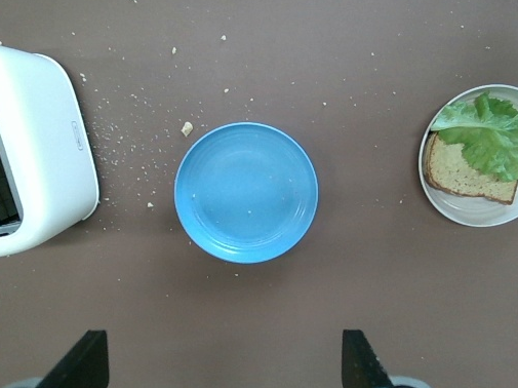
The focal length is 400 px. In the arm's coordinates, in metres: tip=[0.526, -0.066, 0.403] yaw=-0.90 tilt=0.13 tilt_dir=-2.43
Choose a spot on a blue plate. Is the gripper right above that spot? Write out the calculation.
Blue plate: pixel (246, 188)
Going straight down, the gripper lands at: (242, 171)
Error right in the picture ≈ 0.005 m
Error up in the picture ≈ -0.024 m
Picture right, in the arm's axes = (cos(yaw), sin(yaw)) = (cos(-0.90), sin(-0.90)) = (0.622, -0.783)
Picture up, in the arm's axes = (-sin(yaw), cos(yaw)) = (0.783, 0.622)
Move = error right × picture right + error up × picture up = 0.005 × (0.622, -0.783) + (-0.024) × (0.783, 0.622) = (-0.016, -0.019) m
Goal = tip + move = (0.526, -0.066) + (-0.016, -0.019) = (0.510, -0.085) m
Distance to move = √((-0.016)² + (-0.019)²) = 0.025 m
Lined up (within 0.02 m)? 0.025 ≥ 0.02, so no
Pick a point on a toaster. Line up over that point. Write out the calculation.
Toaster: pixel (5, 101)
Going straight down, the gripper lands at: (242, 171)
Error right in the picture ≈ -0.229 m
Error up in the picture ≈ 0.101 m
Picture right, in the arm's axes = (cos(yaw), sin(yaw)) = (cos(-0.90), sin(-0.90)) = (0.622, -0.783)
Picture up, in the arm's axes = (-sin(yaw), cos(yaw)) = (0.783, 0.622)
Move = error right × picture right + error up × picture up = -0.229 × (0.622, -0.783) + 0.101 × (0.783, 0.622) = (-0.063, 0.242) m
Goal = tip + move = (0.526, -0.066) + (-0.063, 0.242) = (0.463, 0.176) m
Distance to move = √((-0.063)² + 0.242²) = 0.250 m
Already lined up (within 0.02 m)? 0.250 ≥ 0.02, so no
